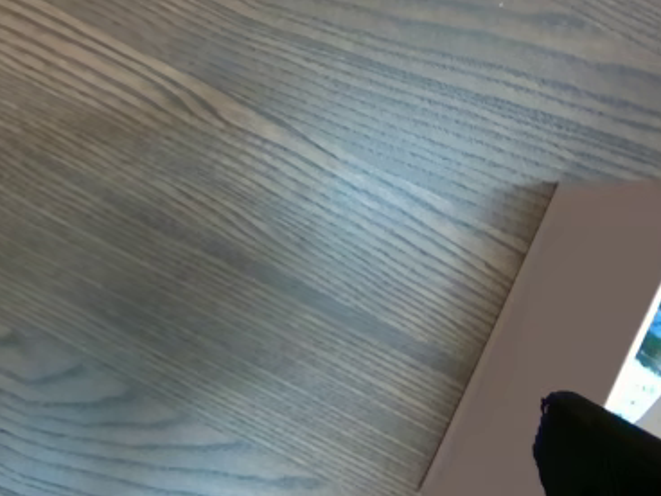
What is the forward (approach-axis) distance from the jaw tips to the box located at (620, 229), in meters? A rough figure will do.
0.15 m

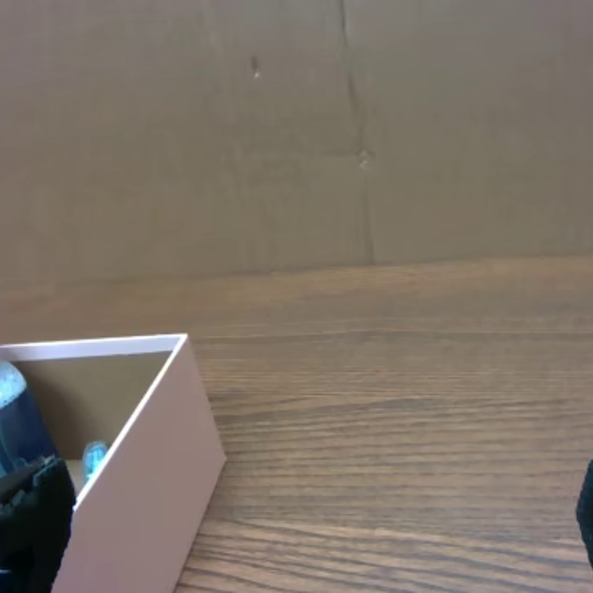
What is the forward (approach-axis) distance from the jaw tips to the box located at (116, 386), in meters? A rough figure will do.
0.23 m

